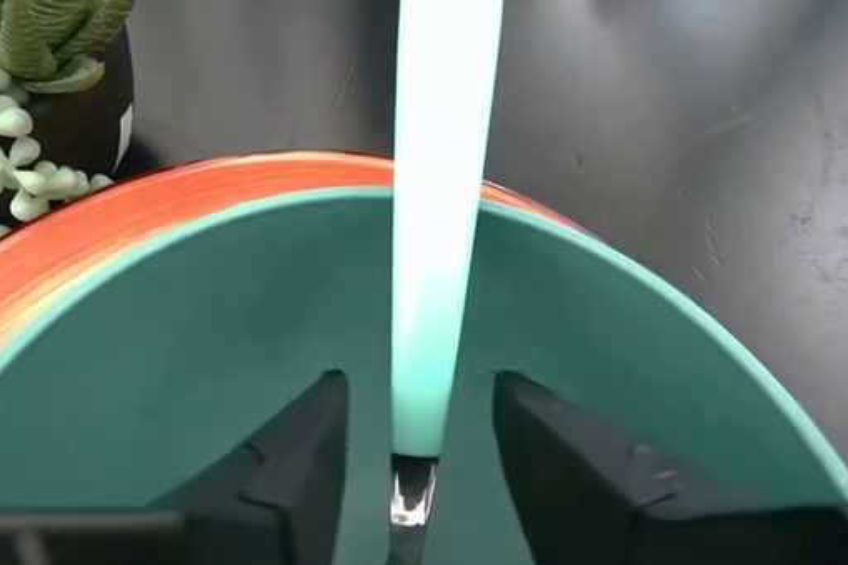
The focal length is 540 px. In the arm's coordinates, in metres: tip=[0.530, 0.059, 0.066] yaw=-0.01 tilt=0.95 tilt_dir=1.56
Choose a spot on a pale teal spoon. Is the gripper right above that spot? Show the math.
Pale teal spoon: at (442, 199)
Where the gripper would land: (425, 399)
Error right in the image ≈ 0.000 m
Error up in the image ≈ 0.016 m
Image right, in the arm's axes = (cos(yaw), sin(yaw)) = (cos(-0.01), sin(-0.01)) = (1.000, -0.010)
Image up, in the arm's axes = (-sin(yaw), cos(yaw)) = (0.010, 1.000)
Move = error right × image right + error up × image up = 0.000 × (1.000, -0.010) + 0.016 × (0.010, 1.000) = (0.000, 0.016) m
Target = tip + move = (0.530, 0.059) + (0.000, 0.016) = (0.530, 0.075) m
Distance to move = √(0.000² + 0.016²) = 0.016 m
Lined up (within 0.02 m)? 0.016 < 0.02, so yes
